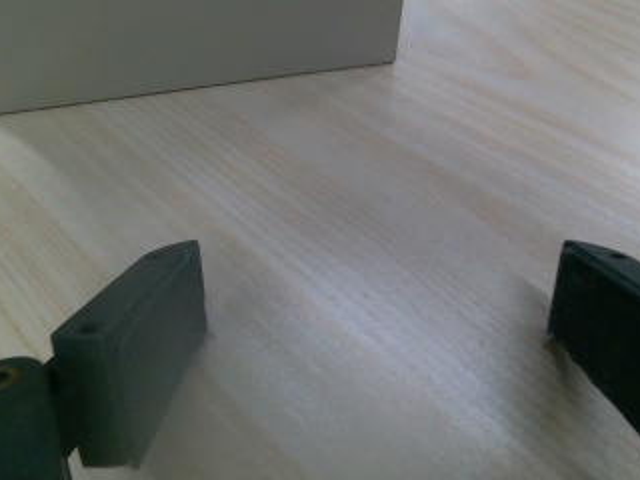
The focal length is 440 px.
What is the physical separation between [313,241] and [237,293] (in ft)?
0.08

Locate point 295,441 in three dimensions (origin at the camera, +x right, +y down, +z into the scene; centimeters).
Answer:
(-0.5, 4.4, 9.6)

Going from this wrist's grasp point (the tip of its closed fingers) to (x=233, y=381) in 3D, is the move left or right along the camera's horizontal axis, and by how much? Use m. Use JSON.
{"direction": "left", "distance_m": 0.034}

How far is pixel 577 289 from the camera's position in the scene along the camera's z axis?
0.269 ft

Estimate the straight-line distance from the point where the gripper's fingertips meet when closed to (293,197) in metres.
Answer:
0.03

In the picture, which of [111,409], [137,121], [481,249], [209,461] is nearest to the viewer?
[111,409]

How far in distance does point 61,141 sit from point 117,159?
21mm

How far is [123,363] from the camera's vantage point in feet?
0.21

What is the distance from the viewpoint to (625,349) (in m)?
0.07

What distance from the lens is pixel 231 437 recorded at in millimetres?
97

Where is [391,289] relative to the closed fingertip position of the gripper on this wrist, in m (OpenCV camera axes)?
(0.005, 0.006, 0.001)

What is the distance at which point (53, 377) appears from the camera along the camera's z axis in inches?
2.49

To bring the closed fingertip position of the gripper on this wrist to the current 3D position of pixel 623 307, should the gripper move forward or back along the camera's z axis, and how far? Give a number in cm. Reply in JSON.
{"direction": "back", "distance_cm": 4.1}

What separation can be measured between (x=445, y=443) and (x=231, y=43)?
129 millimetres

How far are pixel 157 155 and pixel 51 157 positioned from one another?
0.03 metres

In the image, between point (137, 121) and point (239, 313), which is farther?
point (137, 121)

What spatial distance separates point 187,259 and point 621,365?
80 millimetres

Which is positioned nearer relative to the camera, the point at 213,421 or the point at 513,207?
the point at 213,421

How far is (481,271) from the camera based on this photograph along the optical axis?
0.375 feet

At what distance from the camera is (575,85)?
0.15m

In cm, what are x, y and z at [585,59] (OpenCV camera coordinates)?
(9.7, -6.6, 15.4)

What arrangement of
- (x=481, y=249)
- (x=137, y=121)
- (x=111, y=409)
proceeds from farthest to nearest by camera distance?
(x=137, y=121), (x=481, y=249), (x=111, y=409)

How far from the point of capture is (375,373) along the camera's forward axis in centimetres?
10.2

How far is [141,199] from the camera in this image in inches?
5.09

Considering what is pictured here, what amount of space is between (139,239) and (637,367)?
11.8 cm

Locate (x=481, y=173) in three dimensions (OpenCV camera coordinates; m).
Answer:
(0.049, -0.020, 0.130)

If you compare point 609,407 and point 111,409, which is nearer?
point 111,409
